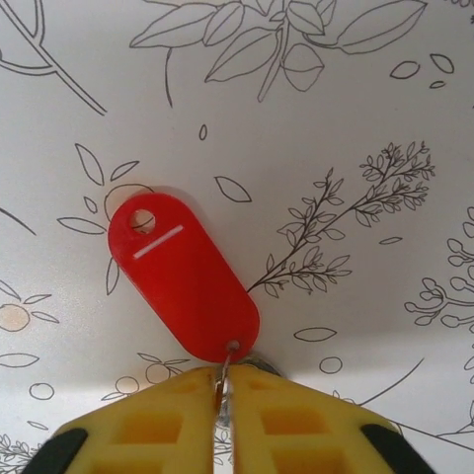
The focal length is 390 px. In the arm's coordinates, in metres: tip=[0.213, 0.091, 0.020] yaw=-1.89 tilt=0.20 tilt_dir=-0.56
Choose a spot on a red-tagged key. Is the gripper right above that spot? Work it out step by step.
Red-tagged key: pixel (183, 280)
Where the gripper would land: (219, 362)
Offset right in the image ≈ -0.009 m
Offset up in the image ≈ 0.023 m
Image right, in the arm's axes = (cos(yaw), sin(yaw)) = (cos(-1.89), sin(-1.89)) = (-0.314, -0.949)
Image up, in the arm's axes = (-sin(yaw), cos(yaw)) = (0.949, -0.314)
Move = offset right · image right + offset up · image up = -0.009 · (-0.314, -0.949) + 0.023 · (0.949, -0.314) = (0.025, 0.001) m
New position = tip + move = (0.213, 0.091) + (0.025, 0.001) = (0.238, 0.092) m
Length of the move = √(0.025² + 0.001²) = 0.025 m
Lined up (within 0.02 m)? 0.025 ≥ 0.02, so no
